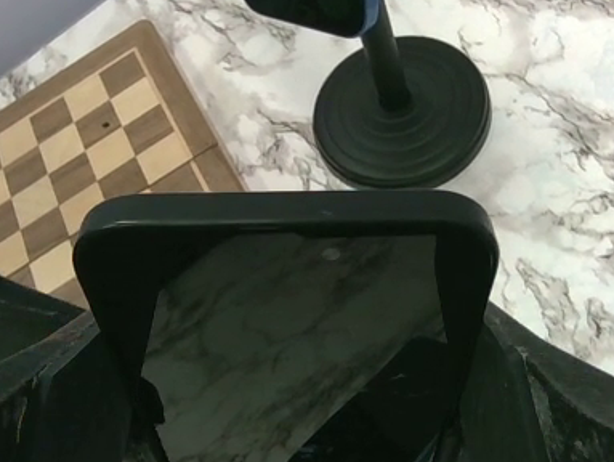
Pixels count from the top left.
The point at (335, 286) has a depth from the camera of 0.11 metres.
The camera sees the point at (536, 446) at a depth of 0.08 metres.
The distance between the camera and the point at (194, 368) comes out to 0.13 metres.
